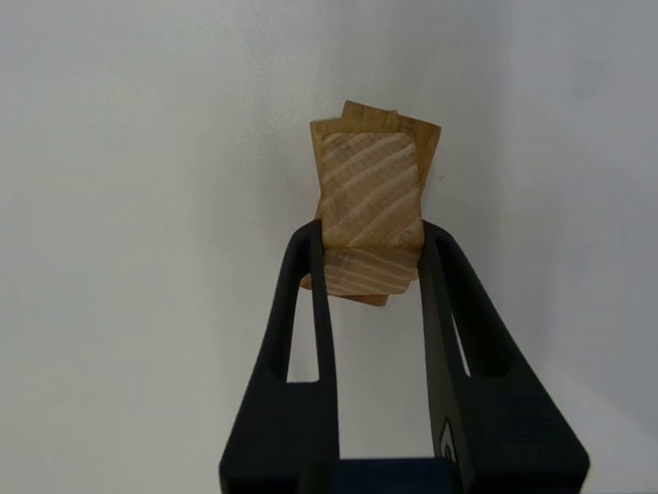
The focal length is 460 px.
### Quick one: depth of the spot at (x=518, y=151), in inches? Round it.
approximately 7 in

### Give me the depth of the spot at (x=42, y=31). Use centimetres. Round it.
approximately 17 cm

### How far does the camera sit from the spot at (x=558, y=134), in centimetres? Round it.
approximately 17 cm

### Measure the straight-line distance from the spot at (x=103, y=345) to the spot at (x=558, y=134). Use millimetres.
approximately 206 mm

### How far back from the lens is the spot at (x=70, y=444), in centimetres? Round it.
approximately 22 cm

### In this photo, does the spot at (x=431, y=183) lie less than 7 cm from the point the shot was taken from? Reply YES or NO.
NO

